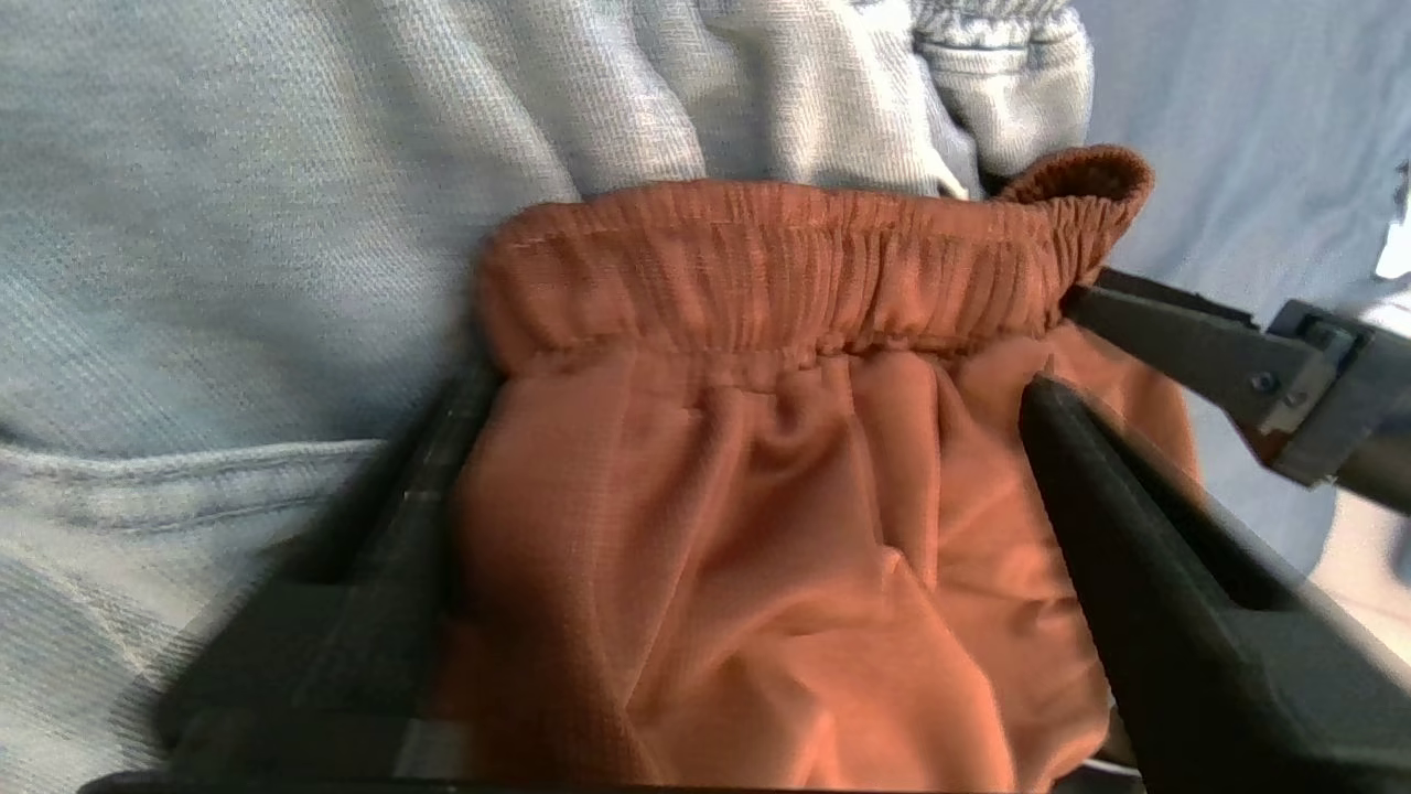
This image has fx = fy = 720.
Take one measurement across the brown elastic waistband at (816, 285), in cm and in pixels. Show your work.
Real size ≈ 3.4 cm
Opposite edges: (808, 186), (822, 355)
Size in the image = √((822 - 808)² + (355 - 186)²) = 170 px
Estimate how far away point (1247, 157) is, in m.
0.451
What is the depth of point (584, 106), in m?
0.119
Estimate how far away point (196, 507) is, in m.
0.103
